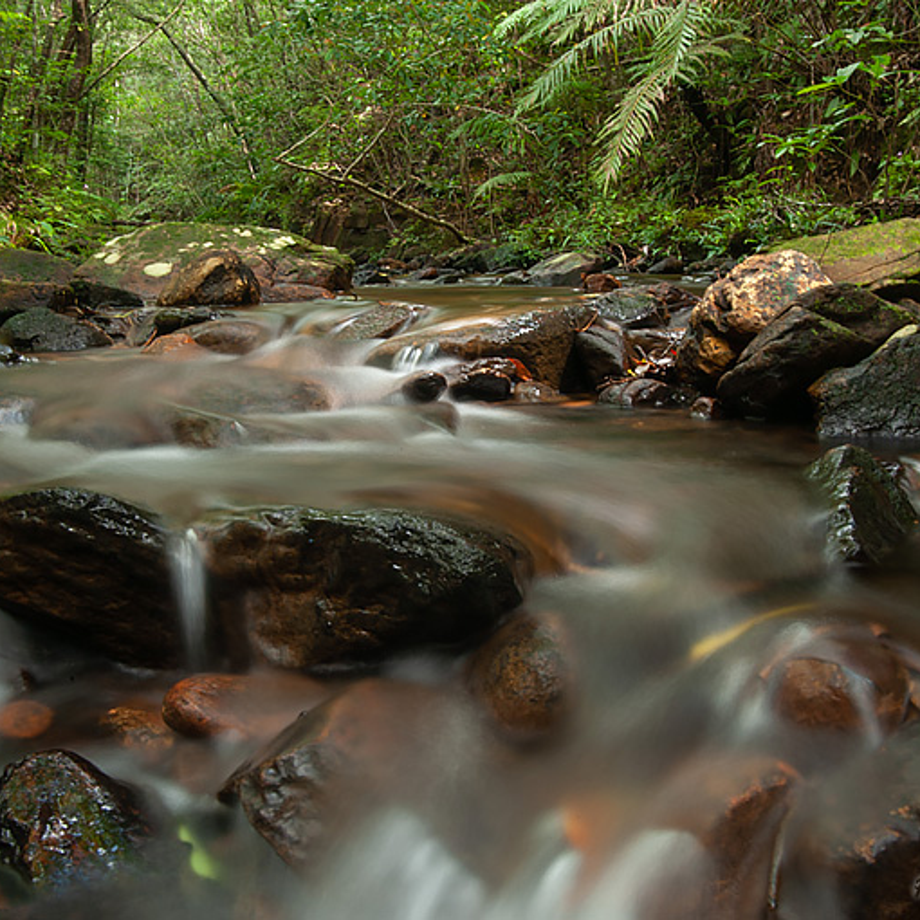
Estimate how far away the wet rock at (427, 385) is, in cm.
462.1
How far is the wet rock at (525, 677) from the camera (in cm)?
204.9
